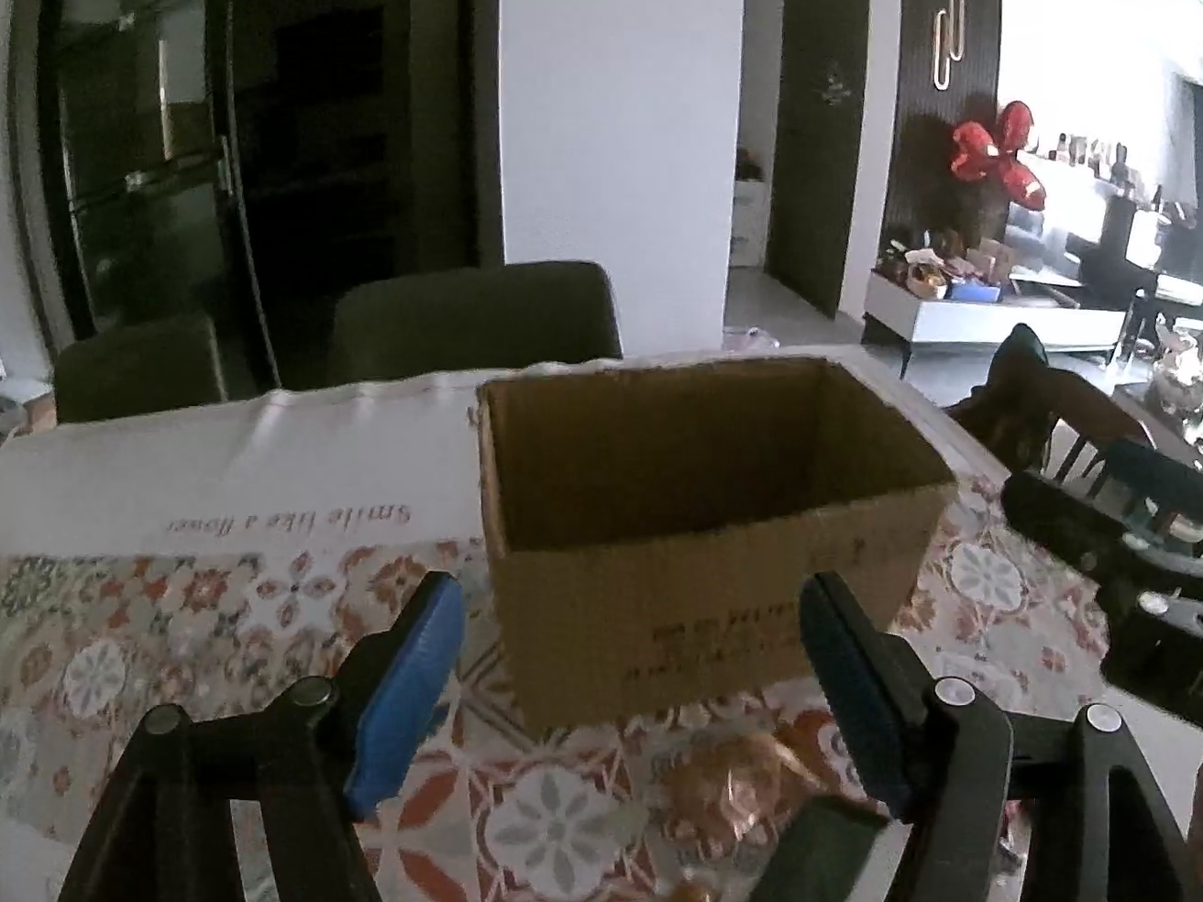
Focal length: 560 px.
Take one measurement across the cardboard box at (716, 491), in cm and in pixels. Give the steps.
Real size ≈ 20.3 cm
Edges: (698, 360), (745, 690)
Size in the image = √((745 - 698)² + (690 - 360)²) = 333 px
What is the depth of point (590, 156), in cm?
124.3
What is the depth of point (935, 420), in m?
0.595
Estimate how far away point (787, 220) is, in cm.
321.1
